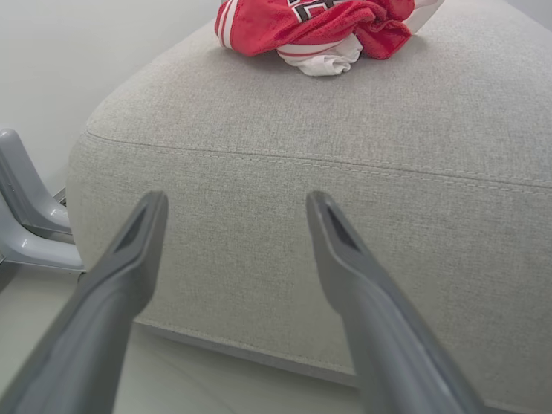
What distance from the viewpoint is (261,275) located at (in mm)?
309

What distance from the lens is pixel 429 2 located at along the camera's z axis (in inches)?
12.93

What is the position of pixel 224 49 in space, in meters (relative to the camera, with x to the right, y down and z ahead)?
(-0.057, -0.176, 0.388)

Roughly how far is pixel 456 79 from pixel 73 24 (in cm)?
65.0

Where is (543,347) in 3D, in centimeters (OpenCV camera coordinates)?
(19.6, 10.3, 28.3)

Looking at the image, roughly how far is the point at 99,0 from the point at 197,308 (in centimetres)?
66.2

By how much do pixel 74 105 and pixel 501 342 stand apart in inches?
28.67

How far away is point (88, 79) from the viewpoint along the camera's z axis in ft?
2.226

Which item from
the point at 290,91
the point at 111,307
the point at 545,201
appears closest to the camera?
the point at 111,307

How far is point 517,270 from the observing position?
255 mm

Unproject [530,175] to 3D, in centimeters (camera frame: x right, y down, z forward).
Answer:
(16.7, -2.1, 24.7)

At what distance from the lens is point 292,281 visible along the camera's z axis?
30.4 centimetres

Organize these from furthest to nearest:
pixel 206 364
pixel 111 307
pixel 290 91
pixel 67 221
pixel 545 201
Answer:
pixel 67 221 → pixel 206 364 → pixel 290 91 → pixel 545 201 → pixel 111 307

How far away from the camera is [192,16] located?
3.553 ft

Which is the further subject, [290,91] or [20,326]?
[20,326]

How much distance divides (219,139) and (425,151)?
0.153 m

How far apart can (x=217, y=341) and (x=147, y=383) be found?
0.529 feet

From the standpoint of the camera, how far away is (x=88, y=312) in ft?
0.224

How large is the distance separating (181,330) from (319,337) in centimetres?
15.2

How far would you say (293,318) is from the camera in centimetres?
33.3

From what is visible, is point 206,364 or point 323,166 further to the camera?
point 206,364

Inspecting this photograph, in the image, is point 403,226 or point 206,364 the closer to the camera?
point 403,226

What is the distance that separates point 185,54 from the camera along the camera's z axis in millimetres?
405
